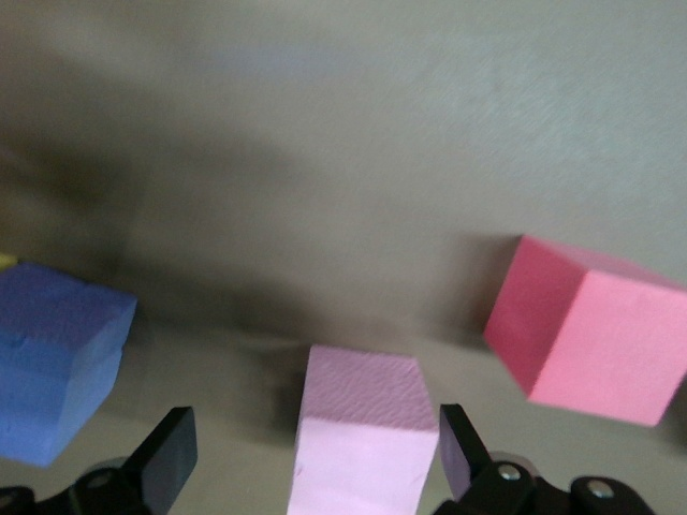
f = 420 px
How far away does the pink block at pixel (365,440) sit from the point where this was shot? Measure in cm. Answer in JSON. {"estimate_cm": 17.1}
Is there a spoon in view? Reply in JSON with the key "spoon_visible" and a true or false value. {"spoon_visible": false}
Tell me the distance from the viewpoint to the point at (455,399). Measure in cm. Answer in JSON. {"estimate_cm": 23.8}
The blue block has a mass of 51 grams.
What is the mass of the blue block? The blue block has a mass of 51 grams.
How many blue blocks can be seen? There is one blue block.
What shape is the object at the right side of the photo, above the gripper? A cube-like block
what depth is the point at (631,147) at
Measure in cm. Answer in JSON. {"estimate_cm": 19.7}
